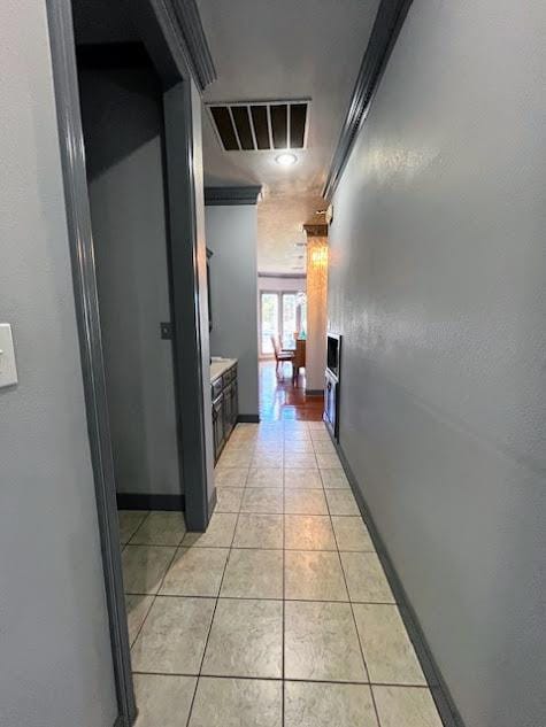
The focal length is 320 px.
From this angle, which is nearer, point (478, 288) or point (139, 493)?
point (478, 288)

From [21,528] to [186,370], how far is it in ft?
4.20

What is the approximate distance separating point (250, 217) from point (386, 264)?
2.52m

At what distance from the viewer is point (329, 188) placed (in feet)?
11.3

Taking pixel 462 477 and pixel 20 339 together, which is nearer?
pixel 20 339

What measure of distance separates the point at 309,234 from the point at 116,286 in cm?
392

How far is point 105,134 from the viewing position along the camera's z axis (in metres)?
1.84

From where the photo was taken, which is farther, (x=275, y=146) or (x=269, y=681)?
(x=275, y=146)

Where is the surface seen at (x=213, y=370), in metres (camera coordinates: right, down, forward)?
(-0.56, 0.06, 2.99)

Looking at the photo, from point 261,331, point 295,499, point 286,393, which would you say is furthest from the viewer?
point 261,331

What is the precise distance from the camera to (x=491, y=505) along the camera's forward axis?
2.72ft

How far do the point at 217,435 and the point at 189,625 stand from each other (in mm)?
1603

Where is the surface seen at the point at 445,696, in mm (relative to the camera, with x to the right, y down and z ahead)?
(571, 1103, 1052)

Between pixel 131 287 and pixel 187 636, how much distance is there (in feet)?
5.94

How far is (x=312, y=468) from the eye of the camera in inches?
113

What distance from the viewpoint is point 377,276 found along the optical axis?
70.9 inches

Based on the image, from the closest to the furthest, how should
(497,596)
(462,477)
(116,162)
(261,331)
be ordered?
(497,596), (462,477), (116,162), (261,331)

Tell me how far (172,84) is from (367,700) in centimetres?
278

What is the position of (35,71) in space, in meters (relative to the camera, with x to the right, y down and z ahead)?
(-0.51, -0.62, 0.67)

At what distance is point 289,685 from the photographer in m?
1.16

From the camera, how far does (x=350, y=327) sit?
257cm

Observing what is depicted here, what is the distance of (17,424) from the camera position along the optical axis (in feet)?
2.11

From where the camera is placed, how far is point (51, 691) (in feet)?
2.38
